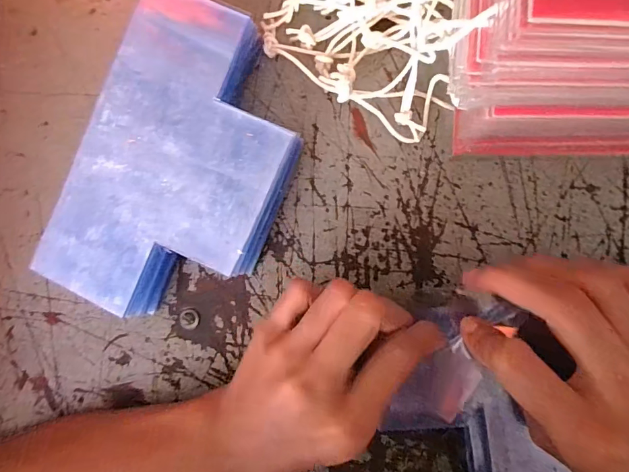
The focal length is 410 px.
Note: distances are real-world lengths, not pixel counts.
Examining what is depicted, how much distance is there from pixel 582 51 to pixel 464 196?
98mm

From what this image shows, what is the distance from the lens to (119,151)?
21.6cm

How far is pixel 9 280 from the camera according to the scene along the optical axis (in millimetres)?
261

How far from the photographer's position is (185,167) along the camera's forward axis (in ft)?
0.697

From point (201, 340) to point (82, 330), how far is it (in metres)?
0.078

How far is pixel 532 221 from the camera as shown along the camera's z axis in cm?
21.9

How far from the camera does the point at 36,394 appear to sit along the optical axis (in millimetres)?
259

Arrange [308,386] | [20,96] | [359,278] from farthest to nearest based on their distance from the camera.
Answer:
[20,96] → [359,278] → [308,386]

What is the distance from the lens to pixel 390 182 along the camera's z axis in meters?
0.229

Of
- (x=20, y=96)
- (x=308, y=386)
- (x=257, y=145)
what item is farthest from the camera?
(x=20, y=96)

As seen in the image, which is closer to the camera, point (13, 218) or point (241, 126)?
point (241, 126)

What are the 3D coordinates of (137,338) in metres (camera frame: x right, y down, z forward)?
(-0.109, 0.063, 0.249)

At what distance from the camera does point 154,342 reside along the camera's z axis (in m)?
0.247

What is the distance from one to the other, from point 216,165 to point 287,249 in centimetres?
6.3

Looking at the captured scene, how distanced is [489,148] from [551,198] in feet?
0.142

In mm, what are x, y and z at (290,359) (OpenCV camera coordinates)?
(-11, 54, 179)

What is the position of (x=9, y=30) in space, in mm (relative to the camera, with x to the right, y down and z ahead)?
(-195, -131, 253)

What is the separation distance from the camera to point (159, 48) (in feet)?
0.695

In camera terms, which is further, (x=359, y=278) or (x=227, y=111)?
(x=359, y=278)

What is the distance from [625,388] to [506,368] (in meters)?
0.038

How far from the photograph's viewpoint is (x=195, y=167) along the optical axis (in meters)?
0.211

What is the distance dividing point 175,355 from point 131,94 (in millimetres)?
151
